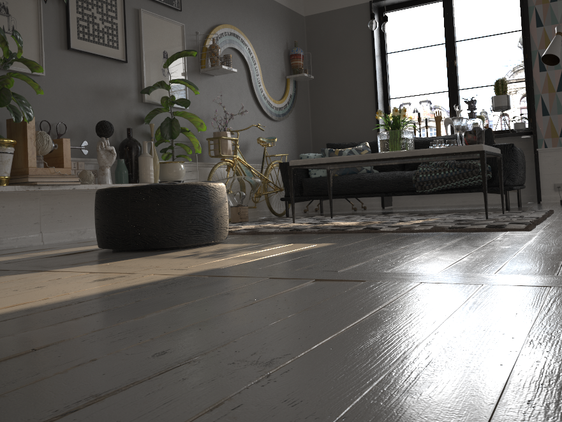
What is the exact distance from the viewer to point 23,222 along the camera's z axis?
3.77 m

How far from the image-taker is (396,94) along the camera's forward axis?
38433mm

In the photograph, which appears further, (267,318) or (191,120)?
(191,120)

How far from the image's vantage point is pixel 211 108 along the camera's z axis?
5.60 meters

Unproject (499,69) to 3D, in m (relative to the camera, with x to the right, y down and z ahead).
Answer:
(13.84, -8.95, 35.00)

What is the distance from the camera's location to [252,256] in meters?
2.39

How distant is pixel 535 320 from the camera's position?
3.44 ft

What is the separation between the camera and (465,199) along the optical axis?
681 centimetres

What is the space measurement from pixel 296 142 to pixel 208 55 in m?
2.00

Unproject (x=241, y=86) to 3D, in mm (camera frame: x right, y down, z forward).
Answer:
(-431, -1354, 6074)

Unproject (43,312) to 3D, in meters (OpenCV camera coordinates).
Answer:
(-0.58, 0.25, 1.41)

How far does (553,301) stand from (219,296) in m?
0.79

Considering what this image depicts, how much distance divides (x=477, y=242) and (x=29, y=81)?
2695mm

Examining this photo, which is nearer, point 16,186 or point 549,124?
point 16,186

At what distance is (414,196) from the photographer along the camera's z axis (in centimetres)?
713

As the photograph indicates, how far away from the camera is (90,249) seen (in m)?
3.19

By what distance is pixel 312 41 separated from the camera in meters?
7.41

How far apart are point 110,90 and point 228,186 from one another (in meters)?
1.30

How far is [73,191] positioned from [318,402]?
3.77 m

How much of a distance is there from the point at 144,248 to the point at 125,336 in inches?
71.0

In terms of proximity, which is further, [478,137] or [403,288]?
[478,137]

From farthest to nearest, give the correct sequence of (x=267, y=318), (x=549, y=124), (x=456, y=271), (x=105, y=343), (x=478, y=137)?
(x=549, y=124) > (x=478, y=137) > (x=456, y=271) > (x=267, y=318) > (x=105, y=343)

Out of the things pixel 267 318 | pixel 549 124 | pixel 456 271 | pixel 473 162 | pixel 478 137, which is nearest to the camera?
pixel 267 318
